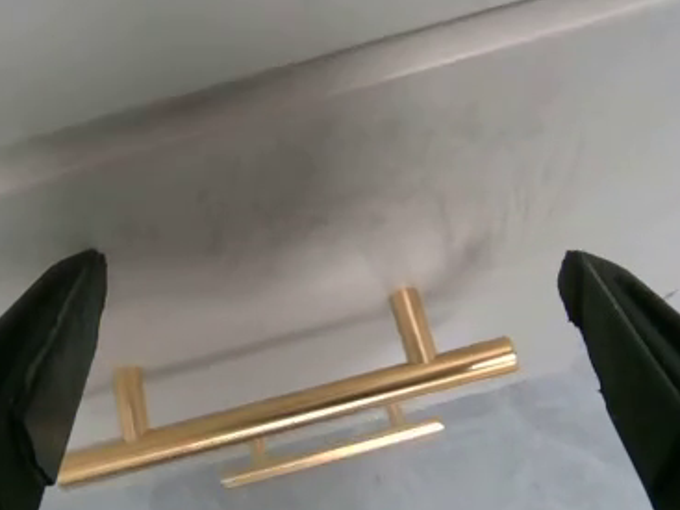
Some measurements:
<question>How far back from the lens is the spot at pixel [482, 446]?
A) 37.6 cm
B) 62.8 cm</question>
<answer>B)</answer>
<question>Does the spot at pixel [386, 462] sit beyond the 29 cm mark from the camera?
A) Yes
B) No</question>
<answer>A)</answer>
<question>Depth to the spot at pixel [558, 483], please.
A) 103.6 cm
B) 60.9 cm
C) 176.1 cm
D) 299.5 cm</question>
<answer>B)</answer>
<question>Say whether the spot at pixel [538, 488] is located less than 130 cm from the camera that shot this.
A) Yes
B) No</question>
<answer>A)</answer>
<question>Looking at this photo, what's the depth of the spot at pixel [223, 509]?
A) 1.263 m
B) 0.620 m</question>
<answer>B)</answer>
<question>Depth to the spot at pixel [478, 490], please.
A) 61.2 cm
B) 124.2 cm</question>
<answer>A)</answer>
